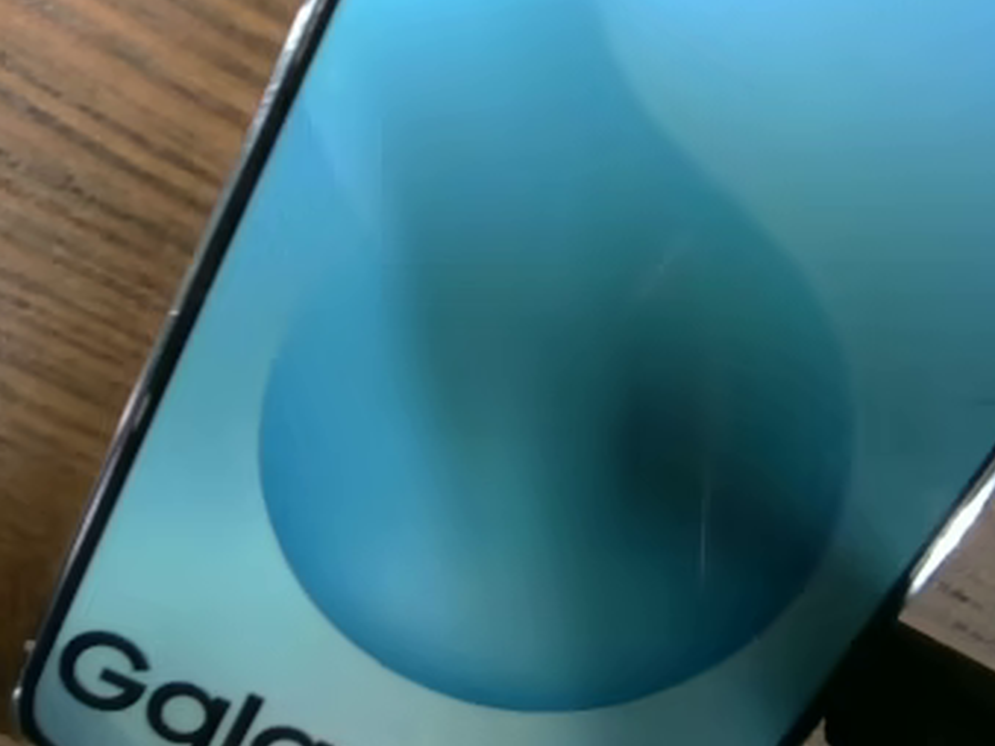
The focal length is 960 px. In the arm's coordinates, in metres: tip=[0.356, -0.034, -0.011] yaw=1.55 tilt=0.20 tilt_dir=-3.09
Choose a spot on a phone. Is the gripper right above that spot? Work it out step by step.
Phone: at (676, 295)
Spot straight below the gripper: (373, 662)
Error right in the image: about 0.025 m
Error up in the image: about 0.039 m
Image right, in the arm's axes = (cos(yaw), sin(yaw)) = (cos(1.55), sin(1.55)) = (0.021, 1.000)
Image up, in the arm's axes = (-sin(yaw), cos(yaw)) = (-1.000, 0.021)
Move = error right * image right + error up * image up = 0.025 * (0.021, 1.000) + 0.039 * (-1.000, 0.021) = (-0.038, 0.026) m
Goal = tip + move = (0.356, -0.034) + (-0.038, 0.026) = (0.318, -0.008) m
Length of the move = sqrt((-0.038)^2 + 0.026^2) = 0.046 m
Lined up (within 0.02 m)? 0.046 >= 0.02, so no
